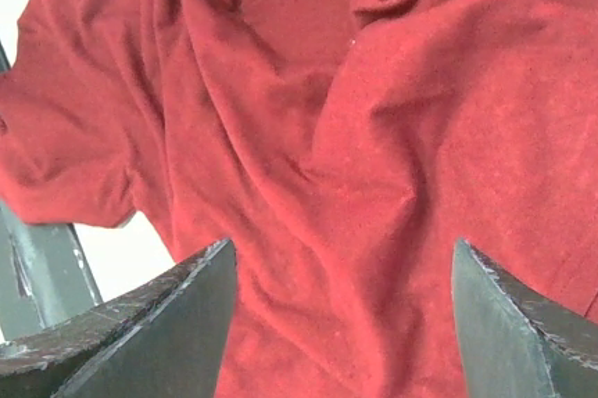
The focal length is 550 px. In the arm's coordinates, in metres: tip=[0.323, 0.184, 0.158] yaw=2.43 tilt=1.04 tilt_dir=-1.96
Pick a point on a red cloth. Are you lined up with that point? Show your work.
Red cloth: pixel (344, 65)
Spot straight below the gripper: (487, 245)
Error right in the image ≈ -0.065 m
Error up in the image ≈ 0.094 m
Image right, in the arm's axes = (cos(yaw), sin(yaw)) = (cos(2.43), sin(2.43)) = (-0.757, 0.653)
Image up, in the arm's axes = (-sin(yaw), cos(yaw)) = (-0.653, -0.757)
Move = error right × image right + error up × image up = -0.065 × (-0.757, 0.653) + 0.094 × (-0.653, -0.757) = (-0.012, -0.114) m
Goal = tip + move = (0.323, 0.184) + (-0.012, -0.114) = (0.311, 0.070) m
Distance to move = √((-0.012)² + (-0.114)²) = 0.115 m
Lined up (within 0.02 m)? 0.115 ≥ 0.02, so no
